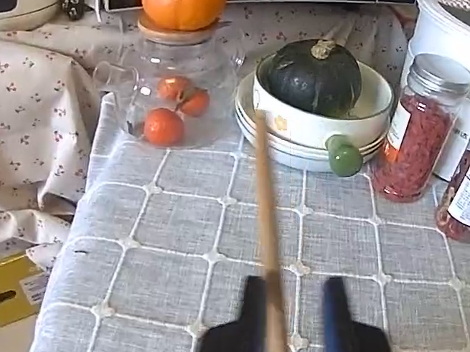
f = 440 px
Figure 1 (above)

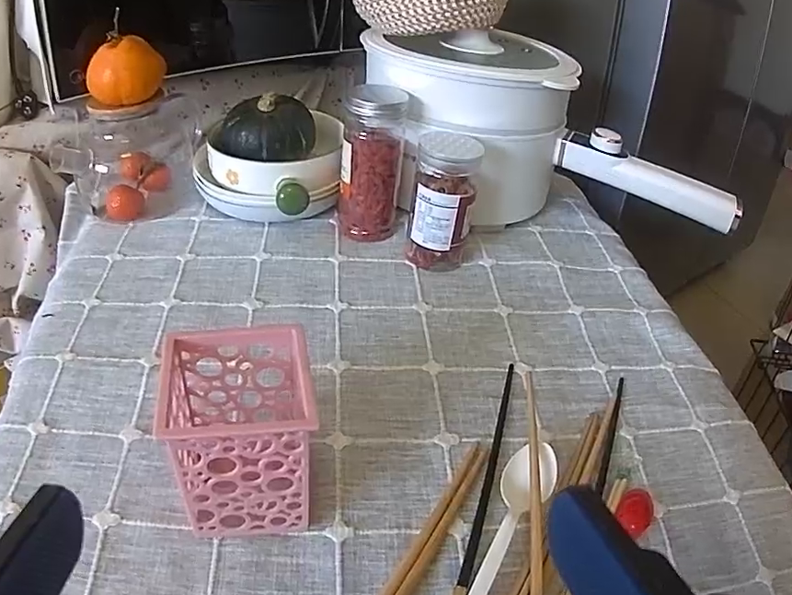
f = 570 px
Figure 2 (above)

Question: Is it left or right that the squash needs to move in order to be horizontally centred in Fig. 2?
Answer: Right

